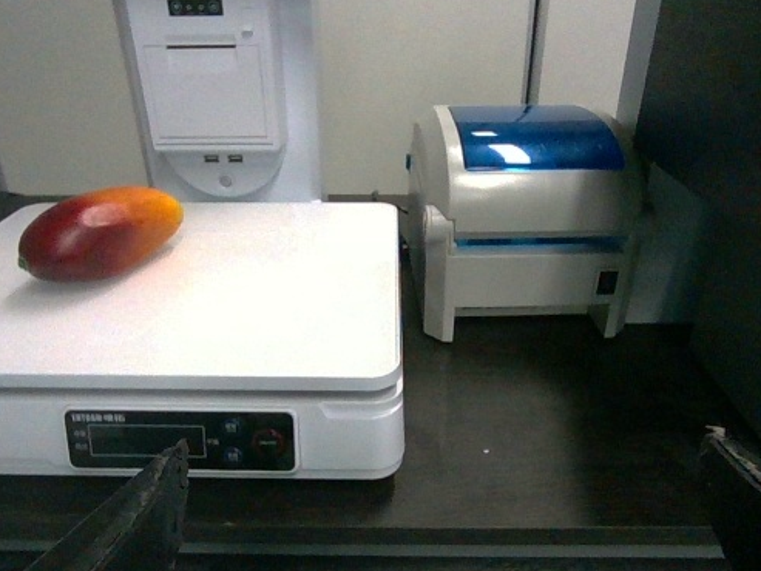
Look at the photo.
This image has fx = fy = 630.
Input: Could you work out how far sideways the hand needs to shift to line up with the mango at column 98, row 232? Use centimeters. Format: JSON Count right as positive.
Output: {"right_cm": -19.7}
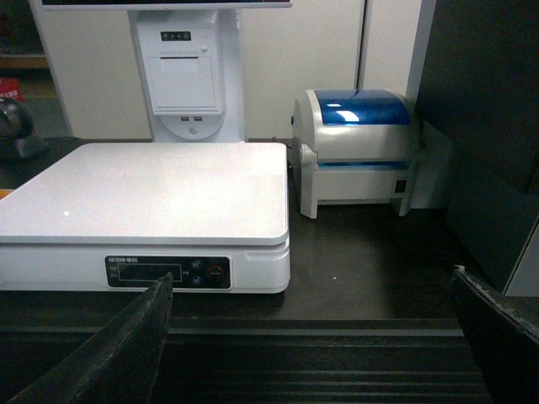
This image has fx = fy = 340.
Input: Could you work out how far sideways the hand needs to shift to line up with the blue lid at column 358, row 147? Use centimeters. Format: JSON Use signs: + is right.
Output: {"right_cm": 10.3}
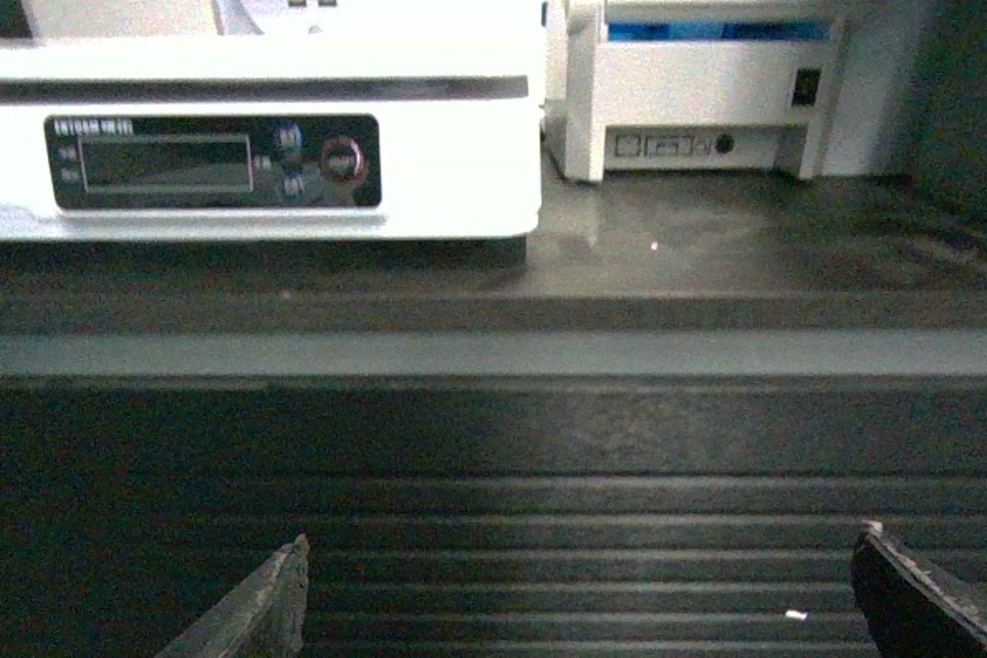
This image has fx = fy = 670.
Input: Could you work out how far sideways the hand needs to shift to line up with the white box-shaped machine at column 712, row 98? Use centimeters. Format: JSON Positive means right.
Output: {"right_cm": 11.4}
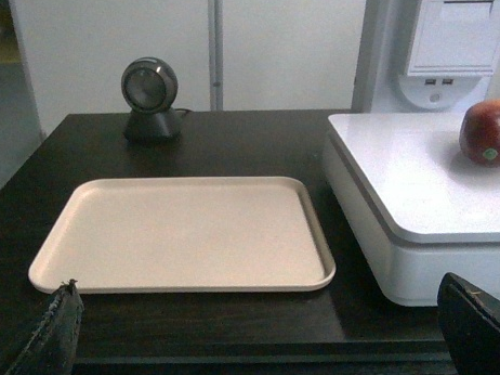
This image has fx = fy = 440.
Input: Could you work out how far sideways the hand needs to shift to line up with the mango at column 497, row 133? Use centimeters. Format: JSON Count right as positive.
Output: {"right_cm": 25.3}
